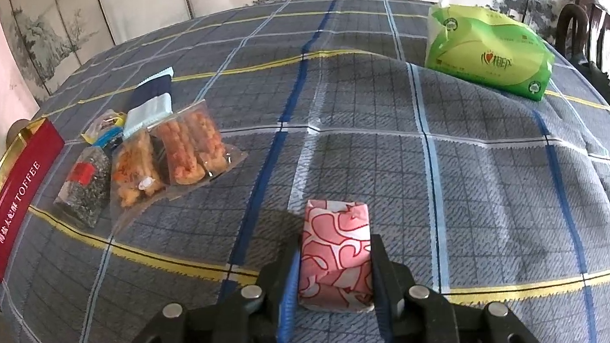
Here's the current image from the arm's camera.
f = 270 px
Kindly provide the distance between the pink patterned packet @ (337, 253) and the table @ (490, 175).
[1] 1.0 inches
[2] 4.6 inches
[3] 1.6 inches
[4] 2.7 inches
-> [2]
Is the pink patterned packet's width under 2 inches?
[1] No
[2] Yes
-> [2]
Which one's nearer, the green tissue pack or the pink patterned packet?
[1] the pink patterned packet
[2] the green tissue pack
-> [1]
